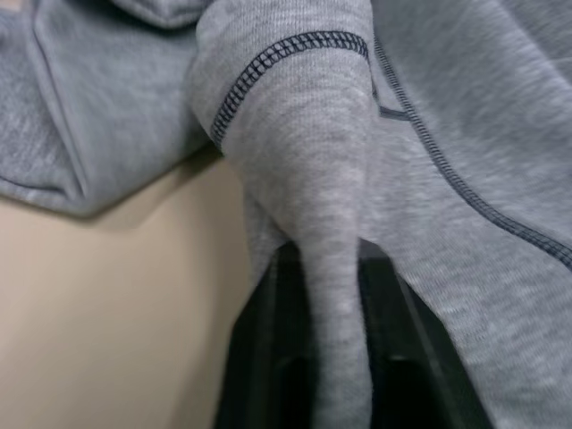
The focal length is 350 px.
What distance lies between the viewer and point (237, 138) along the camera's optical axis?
0.324 ft

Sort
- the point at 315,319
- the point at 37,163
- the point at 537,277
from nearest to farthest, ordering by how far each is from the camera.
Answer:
the point at 315,319, the point at 537,277, the point at 37,163

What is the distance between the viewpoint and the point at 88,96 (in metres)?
0.113

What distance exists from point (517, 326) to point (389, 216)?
0.138ft

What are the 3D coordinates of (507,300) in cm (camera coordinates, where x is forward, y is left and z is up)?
(8.7, -5.6, -2.2)

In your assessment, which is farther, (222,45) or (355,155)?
(222,45)

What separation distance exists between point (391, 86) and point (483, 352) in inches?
3.76

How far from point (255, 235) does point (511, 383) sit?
6.8 centimetres

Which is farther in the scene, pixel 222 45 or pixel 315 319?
pixel 222 45

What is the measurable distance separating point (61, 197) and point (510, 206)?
0.148 metres

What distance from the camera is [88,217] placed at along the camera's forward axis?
126 mm

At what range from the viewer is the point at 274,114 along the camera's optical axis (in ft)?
0.286

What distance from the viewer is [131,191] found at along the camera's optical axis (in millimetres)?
135

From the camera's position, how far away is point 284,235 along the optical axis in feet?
0.262

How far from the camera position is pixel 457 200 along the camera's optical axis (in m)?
0.108

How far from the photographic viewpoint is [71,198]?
0.123 m

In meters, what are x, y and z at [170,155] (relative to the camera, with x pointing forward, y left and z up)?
(0.138, 0.043, 0.023)

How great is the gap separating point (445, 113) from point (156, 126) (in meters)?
0.104

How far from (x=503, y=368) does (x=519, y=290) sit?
0.068 feet

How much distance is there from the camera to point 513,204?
0.347 ft

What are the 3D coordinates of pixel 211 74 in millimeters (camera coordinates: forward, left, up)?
(106, 21, 42)

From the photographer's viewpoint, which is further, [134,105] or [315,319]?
[134,105]

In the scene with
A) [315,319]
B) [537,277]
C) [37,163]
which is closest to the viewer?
[315,319]
